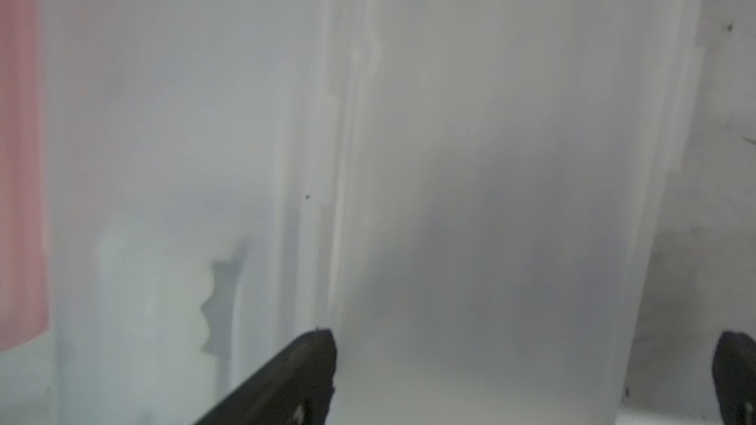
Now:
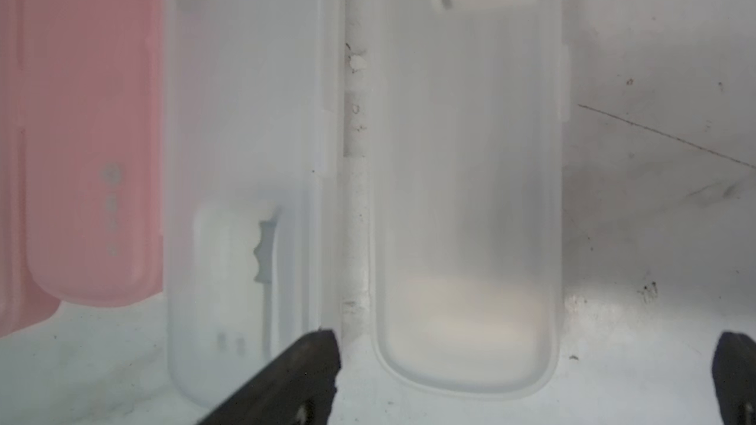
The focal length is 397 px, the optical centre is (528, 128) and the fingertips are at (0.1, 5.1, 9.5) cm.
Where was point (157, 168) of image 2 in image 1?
[31, 152]
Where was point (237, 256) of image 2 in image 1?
[174, 310]
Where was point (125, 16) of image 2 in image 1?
out of view
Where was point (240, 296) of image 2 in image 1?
[177, 368]
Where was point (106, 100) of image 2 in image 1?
out of view
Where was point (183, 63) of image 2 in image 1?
out of view
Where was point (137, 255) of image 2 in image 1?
[5, 280]
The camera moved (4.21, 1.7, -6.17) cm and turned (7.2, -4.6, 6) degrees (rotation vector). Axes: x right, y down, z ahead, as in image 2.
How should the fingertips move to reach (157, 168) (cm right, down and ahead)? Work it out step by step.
Match in image 1: (31, 152)
Lens distortion: small
Corrected for the turn = (31, 152) rotated by (-7.2, 4.6, -6) degrees = (103, 245)
Parallax in y = 245 - 168 = 77 px
Pixels from centre = 245 - 128 = 117 px
Depth = (focal length * move down - pixels from centre * move ahead) / parallax = (397 * 1.7 - 117 * (-6.17)) / 77 = (674.9 - (-721.89)) / 77 = 1396.79 / 77 = 18.1 cm
Right of the camera = (x - centre x) * depth / focal length = (157 - 528) * 18.1 / 397 = -16.9 cm
Down from the camera = (y - centre y) * depth / focal length = (168 - 128) * 18.1 / 397 = 1.8 cm
From the fingertips = (right, down, depth) - fingertips = (-16.9, 1.8, 18.1) - (0.1, 5.1, 9.5) = (-17.0, -3.3, 8.6) cm
Would closing now pinch that exact spot? no
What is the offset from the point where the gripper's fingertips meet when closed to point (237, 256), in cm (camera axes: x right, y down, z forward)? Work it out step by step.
Match in image 1: (174, 310)
Lens distortion: small
Corrected for the turn = (174, 310) rotated by (-7.2, 4.6, -6) degrees = (228, 395)
Parallax in y = 395 - 256 = 139 px
Pixels from centre = 395 - 128 = 267 px
Depth = (focal length * move down - pixels from centre * move ahead) / parallax = (397 * 1.7 - 267 * (-6.17)) / 139 = (674.9 - (-1647.39)) / 139 = 2322.29 / 139 = 16.7 cm
Right of the camera: about -12.2 cm
Down from the camera: about 5.0 cm
From the fingertips = (right, down, depth) - fingertips = (-12.2, 5.0, 16.7) - (0.1, 5.1, 9.5) = (-12.3, -0.1, 7.2) cm
Would closing now pinch that exact spot? no
